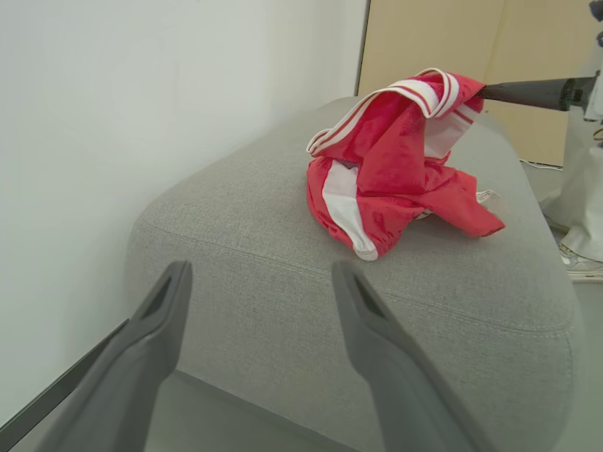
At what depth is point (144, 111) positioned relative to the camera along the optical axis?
0.547m

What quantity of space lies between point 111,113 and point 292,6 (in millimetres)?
657

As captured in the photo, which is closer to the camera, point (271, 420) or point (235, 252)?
point (235, 252)

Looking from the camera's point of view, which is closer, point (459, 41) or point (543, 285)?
point (543, 285)

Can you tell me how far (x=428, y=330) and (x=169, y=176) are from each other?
52.0cm

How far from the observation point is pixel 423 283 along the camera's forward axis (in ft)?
1.132

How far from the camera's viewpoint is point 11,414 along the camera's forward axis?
0.452m

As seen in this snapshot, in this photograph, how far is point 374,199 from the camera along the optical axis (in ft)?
1.148

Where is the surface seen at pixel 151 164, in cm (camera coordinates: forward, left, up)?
(59.7, 26.4, 10.8)

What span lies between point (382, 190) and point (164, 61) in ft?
1.433

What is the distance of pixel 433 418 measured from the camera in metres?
0.064

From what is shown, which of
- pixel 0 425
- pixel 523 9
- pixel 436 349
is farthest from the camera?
pixel 523 9

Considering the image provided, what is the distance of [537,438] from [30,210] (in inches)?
23.83

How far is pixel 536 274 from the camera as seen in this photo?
356 millimetres

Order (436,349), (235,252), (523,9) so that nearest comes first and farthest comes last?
(436,349), (235,252), (523,9)

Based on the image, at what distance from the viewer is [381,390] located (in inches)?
3.16

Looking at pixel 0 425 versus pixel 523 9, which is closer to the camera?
pixel 0 425

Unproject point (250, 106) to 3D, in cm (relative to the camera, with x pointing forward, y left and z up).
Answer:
(85.8, 12.5, 29.4)

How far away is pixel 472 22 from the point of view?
4.886 ft

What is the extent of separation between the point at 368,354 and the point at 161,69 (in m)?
0.604

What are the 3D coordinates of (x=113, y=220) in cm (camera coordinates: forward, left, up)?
(54.8, 30.7, 0.9)

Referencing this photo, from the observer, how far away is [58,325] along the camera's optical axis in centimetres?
49.7

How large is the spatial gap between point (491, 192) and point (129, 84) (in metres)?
0.533
